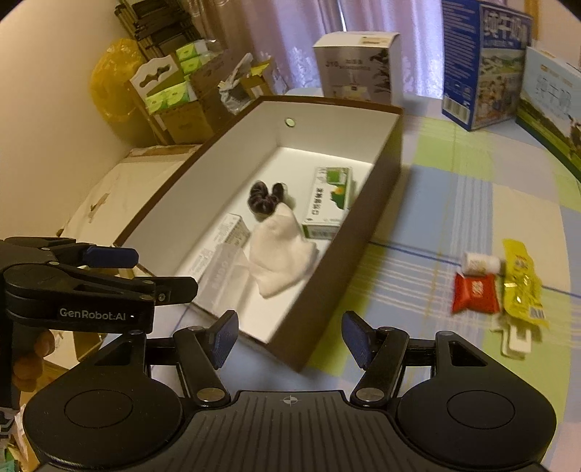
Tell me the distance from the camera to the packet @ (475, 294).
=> 243 mm.
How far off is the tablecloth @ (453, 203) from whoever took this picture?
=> Estimated at 339 mm.
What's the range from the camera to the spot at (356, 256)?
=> Estimated at 301 mm.
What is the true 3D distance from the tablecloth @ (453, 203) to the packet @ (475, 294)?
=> 155 mm or so.
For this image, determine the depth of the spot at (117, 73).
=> 923 mm from the camera.
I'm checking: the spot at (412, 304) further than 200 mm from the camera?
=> yes
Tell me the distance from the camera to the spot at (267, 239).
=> Roughly 315 mm from the viewpoint.
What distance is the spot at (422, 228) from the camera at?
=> Somewhere near 331 mm.
